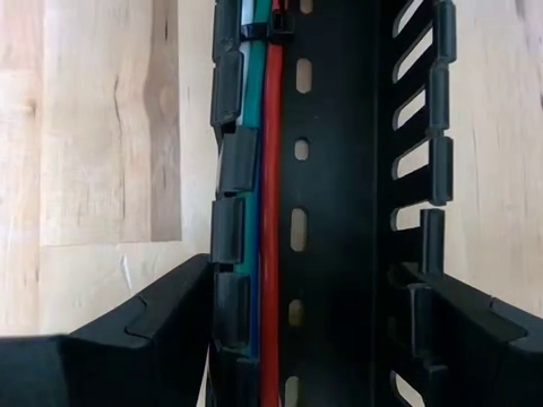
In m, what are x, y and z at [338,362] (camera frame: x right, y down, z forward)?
(0.019, 0.045, 0.102)

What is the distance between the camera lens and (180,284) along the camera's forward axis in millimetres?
81

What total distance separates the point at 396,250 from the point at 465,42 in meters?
0.080

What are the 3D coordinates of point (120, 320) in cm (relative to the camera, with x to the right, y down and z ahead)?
(-2.7, 2.1, 6.4)

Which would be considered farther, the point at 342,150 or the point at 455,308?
the point at 342,150

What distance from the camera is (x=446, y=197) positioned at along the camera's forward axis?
84mm

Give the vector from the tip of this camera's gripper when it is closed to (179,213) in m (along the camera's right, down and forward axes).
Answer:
(-0.038, -0.017, 0.002)

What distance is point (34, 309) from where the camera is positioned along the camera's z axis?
0.345ft

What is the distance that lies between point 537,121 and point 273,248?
100mm

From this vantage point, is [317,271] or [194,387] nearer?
[194,387]

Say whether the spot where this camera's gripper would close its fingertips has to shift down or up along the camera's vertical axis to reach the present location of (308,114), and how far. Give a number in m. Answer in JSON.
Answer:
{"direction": "up", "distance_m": 0.047}

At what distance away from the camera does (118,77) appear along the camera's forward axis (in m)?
0.117

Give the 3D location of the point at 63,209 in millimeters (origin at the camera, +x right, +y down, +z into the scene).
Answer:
(-63, 2, 110)

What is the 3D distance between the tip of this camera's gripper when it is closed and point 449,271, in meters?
0.045

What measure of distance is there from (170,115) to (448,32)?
3.18 inches

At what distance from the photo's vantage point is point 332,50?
11.3cm

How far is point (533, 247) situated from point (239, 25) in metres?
0.110

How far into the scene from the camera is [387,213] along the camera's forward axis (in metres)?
0.103

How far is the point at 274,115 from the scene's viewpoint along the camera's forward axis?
98 mm

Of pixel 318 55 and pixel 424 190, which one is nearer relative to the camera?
pixel 424 190

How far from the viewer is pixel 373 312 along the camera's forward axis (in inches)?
4.09

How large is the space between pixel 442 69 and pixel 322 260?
5.8 cm

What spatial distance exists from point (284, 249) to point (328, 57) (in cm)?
6.0

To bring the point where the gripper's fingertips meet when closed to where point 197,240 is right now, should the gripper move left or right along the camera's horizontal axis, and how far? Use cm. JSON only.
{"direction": "left", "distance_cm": 3.3}

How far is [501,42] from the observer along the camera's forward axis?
125 mm
